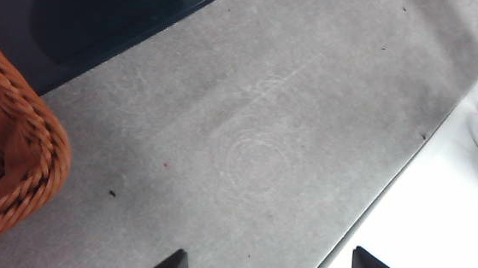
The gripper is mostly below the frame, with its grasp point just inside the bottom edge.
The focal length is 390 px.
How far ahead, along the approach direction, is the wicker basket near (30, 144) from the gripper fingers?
10.1cm
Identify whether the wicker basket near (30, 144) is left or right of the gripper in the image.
left
